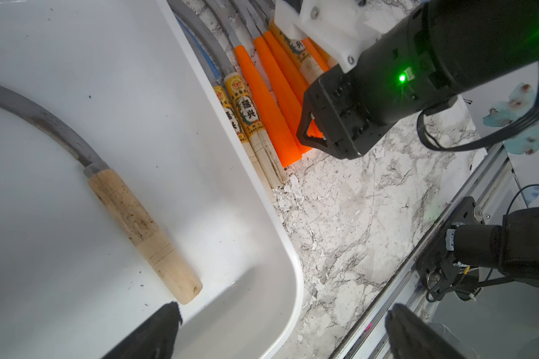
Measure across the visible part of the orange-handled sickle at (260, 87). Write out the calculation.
Actual span ≈ 14.6 cm
Edge pixels: (241, 45), (294, 162)
Span in pixels = sqrt((294 - 241)^2 + (162 - 45)^2) = 128 px
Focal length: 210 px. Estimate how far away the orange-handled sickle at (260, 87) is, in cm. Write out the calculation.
Depth = focal length * actual span / span in pixels = 210 * 14.6 / 128 = 24.0 cm
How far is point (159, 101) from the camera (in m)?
0.219
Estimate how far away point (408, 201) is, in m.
0.354
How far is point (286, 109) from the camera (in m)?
0.267
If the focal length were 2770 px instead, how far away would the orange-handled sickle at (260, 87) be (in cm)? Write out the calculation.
Depth = focal length * actual span / span in pixels = 2770 * 14.6 / 128 = 316.0 cm
